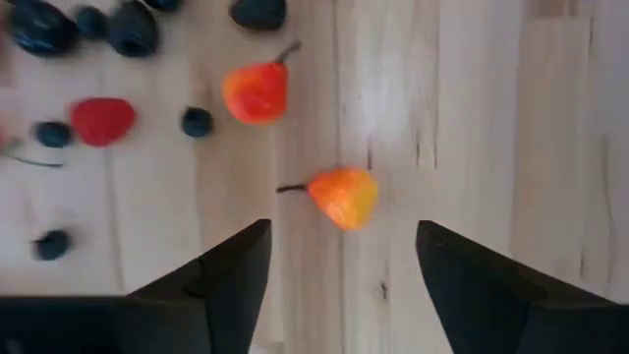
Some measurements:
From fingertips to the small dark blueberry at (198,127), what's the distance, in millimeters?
approximately 94 millimeters

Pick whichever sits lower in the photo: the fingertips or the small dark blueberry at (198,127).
the fingertips

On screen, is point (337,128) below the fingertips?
no

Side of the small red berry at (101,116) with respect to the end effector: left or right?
left

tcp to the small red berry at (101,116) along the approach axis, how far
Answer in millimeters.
approximately 53 millimeters

